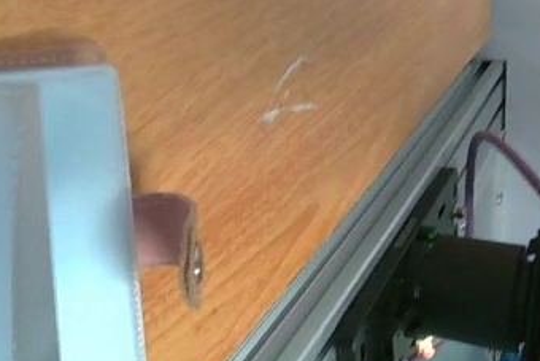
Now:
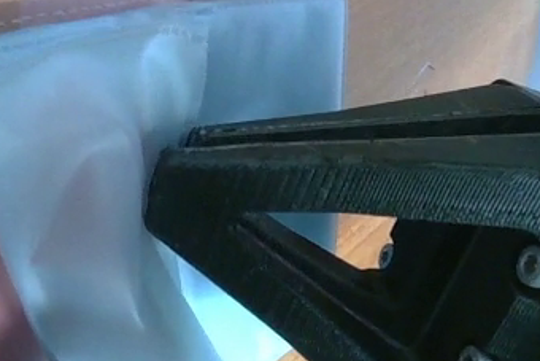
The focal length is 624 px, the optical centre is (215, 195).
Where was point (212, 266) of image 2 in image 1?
moved
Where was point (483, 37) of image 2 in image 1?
[395, 12]
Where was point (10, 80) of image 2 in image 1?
out of view
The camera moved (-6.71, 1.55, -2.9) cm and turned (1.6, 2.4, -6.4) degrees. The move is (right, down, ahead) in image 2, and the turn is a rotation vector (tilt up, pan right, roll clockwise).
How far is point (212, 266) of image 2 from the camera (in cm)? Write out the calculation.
Same point in image 1: it moved, so can't triangulate
Estimated depth ≈ 11.1 cm
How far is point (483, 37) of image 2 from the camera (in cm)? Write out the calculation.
Same point in image 1: (395, 12)
Lens distortion: small
Without the rotation = (395, 12) rotated by (-1.6, -2.4, 6.4) degrees = (384, 52)
Disparity in x = 384 - 483 = -99 px
Pixels from centre = 384 - 215 = 169 px
Depth = (focal length · move right - pixels from centre · move ahead) / disparity = (624 · (-6.71) - 169 · (-2.9)) / (-99) = (-4187.04 - (-490.1)) / (-99) = -3696.94 / (-99) = 37.3 cm
